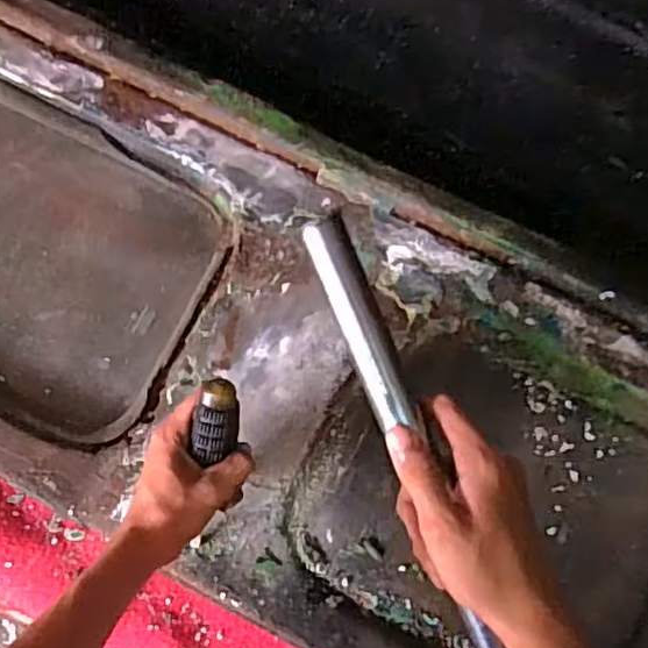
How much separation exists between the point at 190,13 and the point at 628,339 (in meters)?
0.464

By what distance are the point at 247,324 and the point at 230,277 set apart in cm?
4.2

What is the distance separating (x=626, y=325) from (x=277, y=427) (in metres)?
0.291

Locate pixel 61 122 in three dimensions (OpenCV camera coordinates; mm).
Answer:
(-234, -177, 625)

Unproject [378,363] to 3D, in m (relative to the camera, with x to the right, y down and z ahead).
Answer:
(0.028, 0.025, 0.424)

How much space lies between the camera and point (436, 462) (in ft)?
1.396

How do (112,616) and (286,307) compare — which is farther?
(286,307)

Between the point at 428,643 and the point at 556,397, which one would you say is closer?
the point at 428,643

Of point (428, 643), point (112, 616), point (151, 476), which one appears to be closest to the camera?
point (112, 616)

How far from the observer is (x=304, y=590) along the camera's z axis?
55.8 cm

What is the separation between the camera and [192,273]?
2.034 feet

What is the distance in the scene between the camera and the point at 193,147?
636 millimetres

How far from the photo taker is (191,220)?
0.628 meters

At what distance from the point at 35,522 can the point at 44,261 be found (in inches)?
9.26

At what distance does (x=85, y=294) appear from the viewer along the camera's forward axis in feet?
1.988

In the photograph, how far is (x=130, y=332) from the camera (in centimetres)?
60.7

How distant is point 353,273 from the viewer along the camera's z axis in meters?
0.423

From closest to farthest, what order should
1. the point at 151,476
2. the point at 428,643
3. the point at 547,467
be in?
the point at 151,476
the point at 428,643
the point at 547,467

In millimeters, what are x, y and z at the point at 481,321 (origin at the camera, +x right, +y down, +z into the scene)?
(122, 3, 637)

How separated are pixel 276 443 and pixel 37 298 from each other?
0.244m

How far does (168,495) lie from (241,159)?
0.305 m

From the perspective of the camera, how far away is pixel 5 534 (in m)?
0.579
